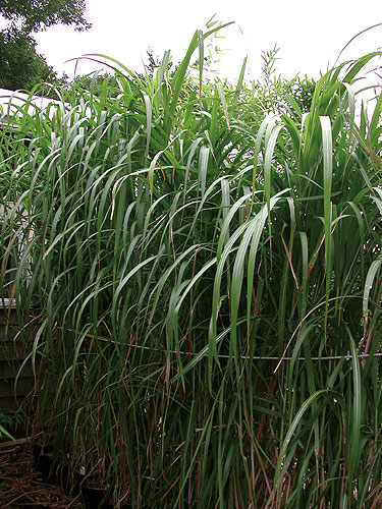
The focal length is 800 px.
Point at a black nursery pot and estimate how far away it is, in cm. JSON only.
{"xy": [45, 463], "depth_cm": 493.4}
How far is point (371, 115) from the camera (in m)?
3.562
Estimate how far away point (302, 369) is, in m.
3.512
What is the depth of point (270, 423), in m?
3.584
